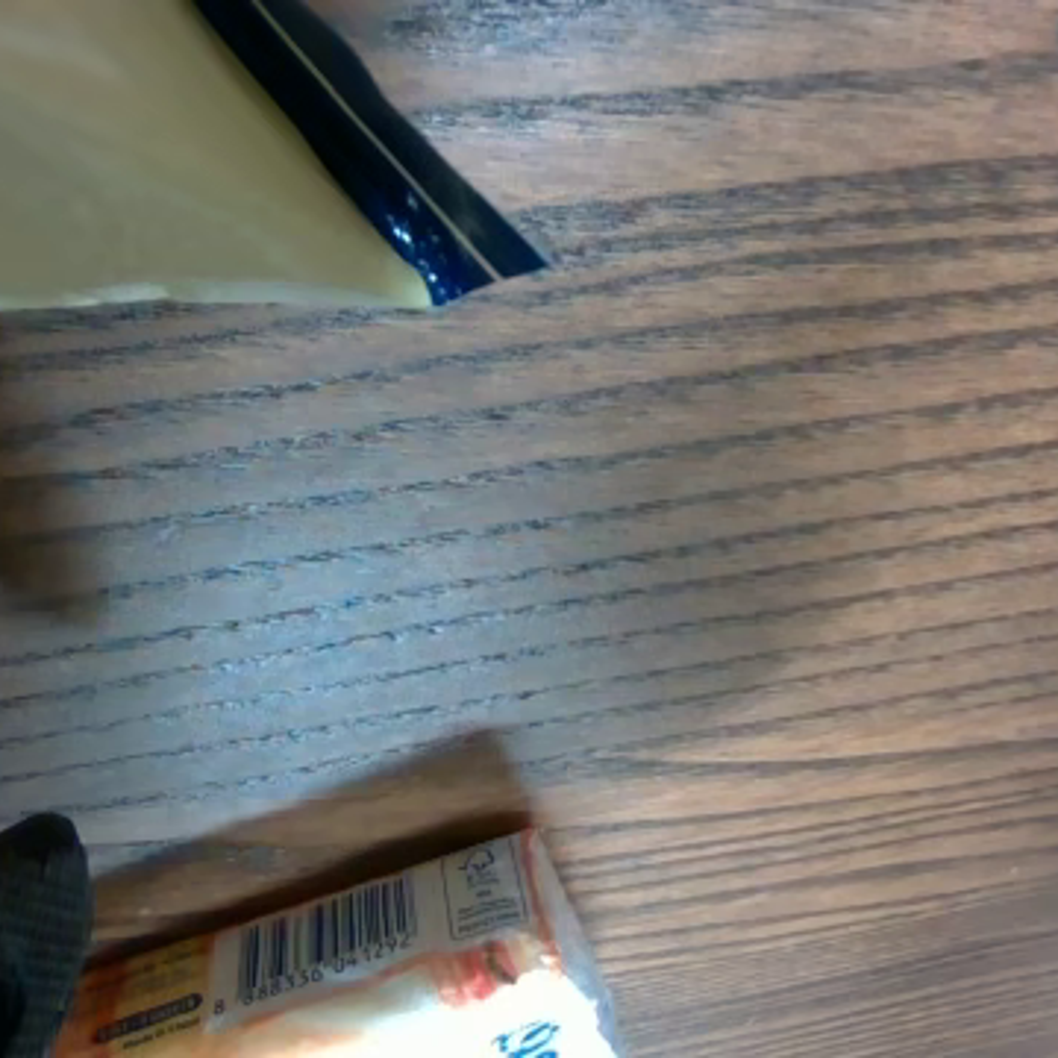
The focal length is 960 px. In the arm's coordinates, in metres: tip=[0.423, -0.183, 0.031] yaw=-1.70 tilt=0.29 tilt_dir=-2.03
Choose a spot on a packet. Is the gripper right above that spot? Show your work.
Packet: at (433, 965)
Spot straight below the gripper: (488, 643)
Error right in the image ≈ -0.013 m
Error up in the image ≈ -0.035 m
Image right, in the arm's axes = (cos(yaw), sin(yaw)) = (cos(-1.70), sin(-1.70)) = (-0.129, -0.992)
Image up, in the arm's axes = (-sin(yaw), cos(yaw)) = (0.992, -0.129)
Move = error right × image right + error up × image up = -0.013 × (-0.129, -0.992) + (-0.035) × (0.992, -0.129) = (-0.033, 0.017) m
Target = tip + move = (0.423, -0.183) + (-0.033, 0.017) = (0.390, -0.166) m
Length of the move = √((-0.033)² + 0.017²) = 0.037 m
Lined up (within 0.02 m)? 0.037 ≥ 0.02, so no
